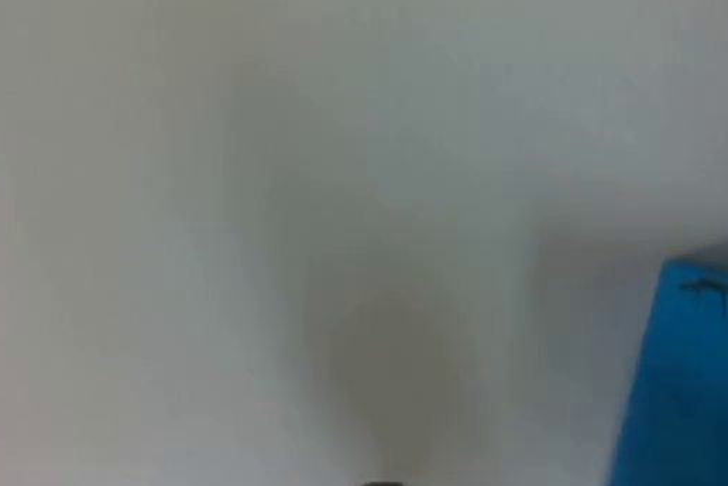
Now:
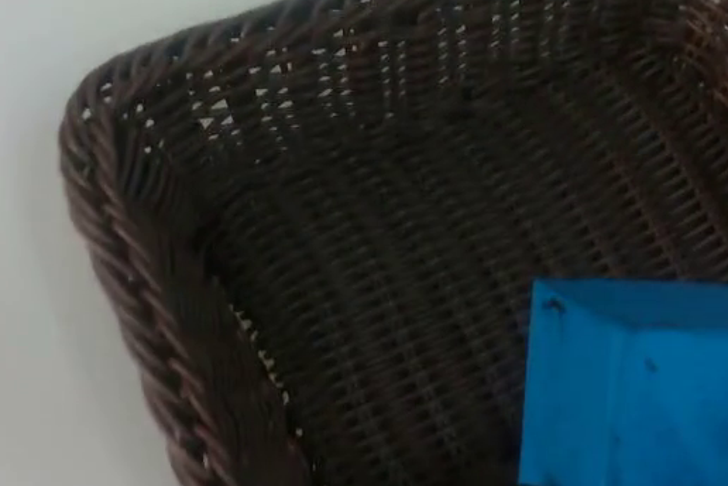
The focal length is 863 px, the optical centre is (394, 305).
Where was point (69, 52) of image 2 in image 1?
out of view
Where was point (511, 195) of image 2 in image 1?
out of view
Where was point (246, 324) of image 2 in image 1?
out of view
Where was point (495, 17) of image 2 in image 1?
out of view
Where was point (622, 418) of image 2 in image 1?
moved
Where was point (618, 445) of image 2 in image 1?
moved
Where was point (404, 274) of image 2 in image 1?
out of view
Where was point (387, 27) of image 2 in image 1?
out of view
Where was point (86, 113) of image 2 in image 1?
out of view
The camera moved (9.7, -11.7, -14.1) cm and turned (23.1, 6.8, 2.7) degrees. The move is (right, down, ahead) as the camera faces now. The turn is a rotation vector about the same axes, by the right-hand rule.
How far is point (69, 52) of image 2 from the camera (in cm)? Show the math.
Same point in image 1: out of view, so can't triangulate
Depth ≈ 34.1 cm
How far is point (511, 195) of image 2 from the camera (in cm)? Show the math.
Same point in image 1: out of view, so can't triangulate
Depth ≈ 33.7 cm
